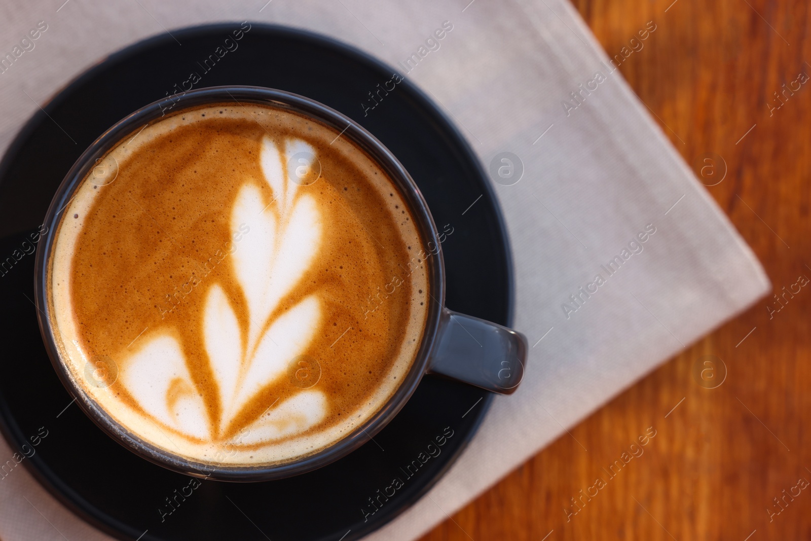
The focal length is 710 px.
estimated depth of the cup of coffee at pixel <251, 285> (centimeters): 17.4
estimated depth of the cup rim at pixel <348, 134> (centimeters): 16.6
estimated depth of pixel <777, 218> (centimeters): 21.1
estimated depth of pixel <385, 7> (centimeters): 20.0
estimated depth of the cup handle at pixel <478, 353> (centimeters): 16.4
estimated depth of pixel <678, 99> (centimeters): 21.0
